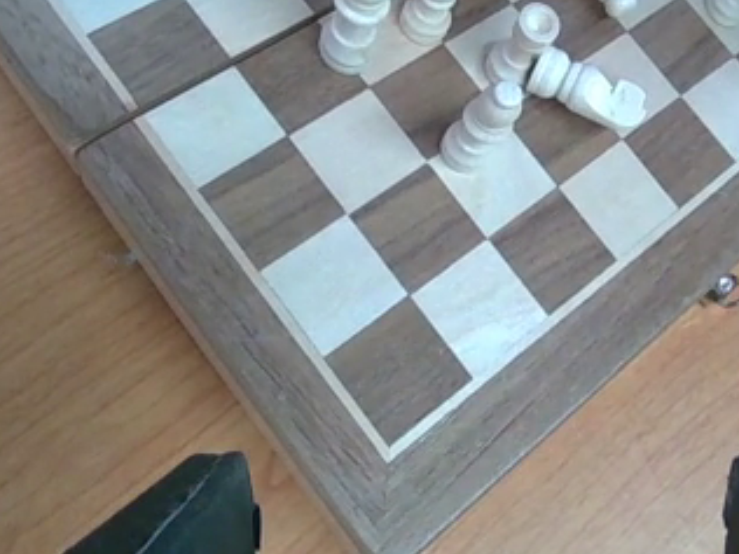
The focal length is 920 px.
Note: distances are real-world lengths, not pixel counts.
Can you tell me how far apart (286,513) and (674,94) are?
18.5 centimetres

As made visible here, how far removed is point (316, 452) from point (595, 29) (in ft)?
0.553

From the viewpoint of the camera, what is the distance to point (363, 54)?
276mm

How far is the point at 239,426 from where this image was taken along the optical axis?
275 millimetres

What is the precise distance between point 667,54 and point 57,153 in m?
0.203

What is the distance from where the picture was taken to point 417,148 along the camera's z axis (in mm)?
280

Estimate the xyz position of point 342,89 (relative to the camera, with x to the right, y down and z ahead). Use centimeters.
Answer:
(-0.8, -5.8, 28.1)

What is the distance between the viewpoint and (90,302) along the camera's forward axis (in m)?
0.277

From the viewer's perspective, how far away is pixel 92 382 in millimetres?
272

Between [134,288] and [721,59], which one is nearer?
[134,288]

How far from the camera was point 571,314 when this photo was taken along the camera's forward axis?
0.275 m

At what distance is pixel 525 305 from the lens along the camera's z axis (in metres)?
0.273

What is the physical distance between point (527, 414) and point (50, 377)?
13.4 cm

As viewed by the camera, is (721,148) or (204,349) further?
(721,148)

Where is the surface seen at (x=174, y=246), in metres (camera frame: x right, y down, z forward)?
(-0.053, -0.009, 0.260)

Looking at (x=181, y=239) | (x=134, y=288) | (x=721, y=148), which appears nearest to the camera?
(x=181, y=239)

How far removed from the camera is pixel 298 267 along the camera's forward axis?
0.865 feet

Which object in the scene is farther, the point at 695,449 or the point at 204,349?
the point at 695,449

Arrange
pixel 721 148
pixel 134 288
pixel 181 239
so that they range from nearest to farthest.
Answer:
pixel 181 239
pixel 134 288
pixel 721 148

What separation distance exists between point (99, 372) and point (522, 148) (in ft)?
0.465

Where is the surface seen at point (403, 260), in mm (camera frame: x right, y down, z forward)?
(10, -5, 270)

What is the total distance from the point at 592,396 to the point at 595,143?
82mm

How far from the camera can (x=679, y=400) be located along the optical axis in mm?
300
